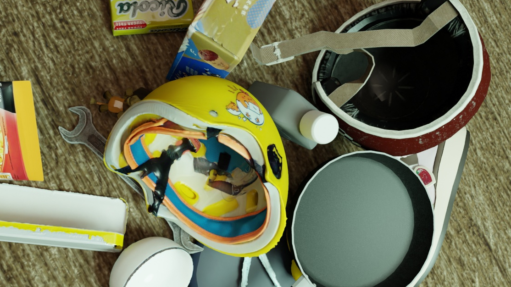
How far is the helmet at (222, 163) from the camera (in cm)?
53.3
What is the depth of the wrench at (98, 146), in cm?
59.5
